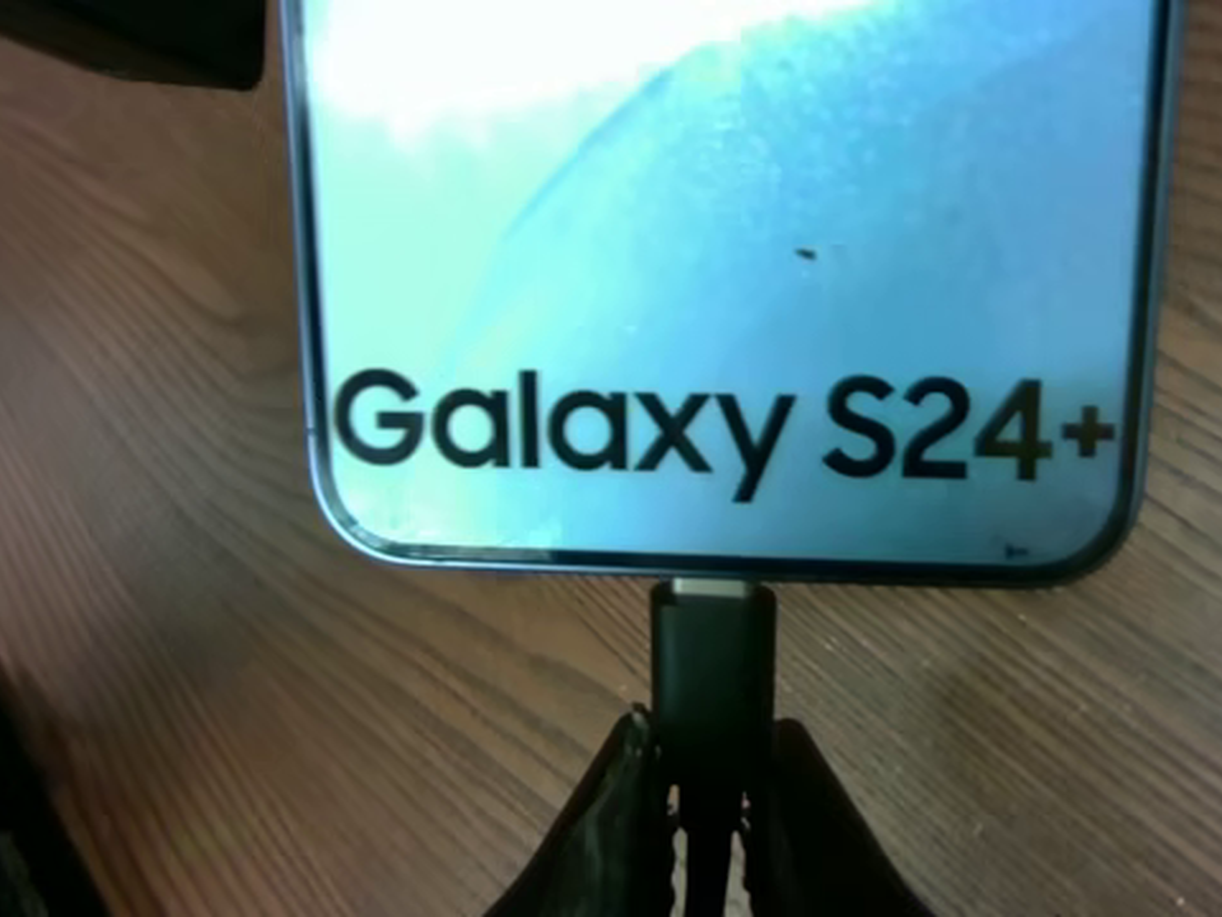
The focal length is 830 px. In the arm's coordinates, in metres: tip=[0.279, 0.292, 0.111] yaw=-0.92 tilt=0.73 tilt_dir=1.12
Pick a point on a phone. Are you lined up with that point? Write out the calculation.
Phone: at (731, 243)
Spot straight below the gripper: (732, 757)
Gap right in the picture ≈ 0.014 m
Gap up in the picture ≈ 0.046 m
Picture right, in the arm's axes = (cos(yaw), sin(yaw)) = (cos(-0.92), sin(-0.92)) = (0.606, -0.796)
Picture up, in the arm's axes = (-sin(yaw), cos(yaw)) = (0.796, 0.606)
Move = gap right × picture right + gap up × picture up = 0.014 × (0.606, -0.796) + 0.046 × (0.796, 0.606) = (0.045, 0.017) m
Goal = tip + move = (0.279, 0.292) + (0.045, 0.017) = (0.324, 0.309) m
Distance to move = √(0.045² + 0.017²) = 0.048 m
Lined up (within 0.02 m)? 0.048 ≥ 0.02, so no
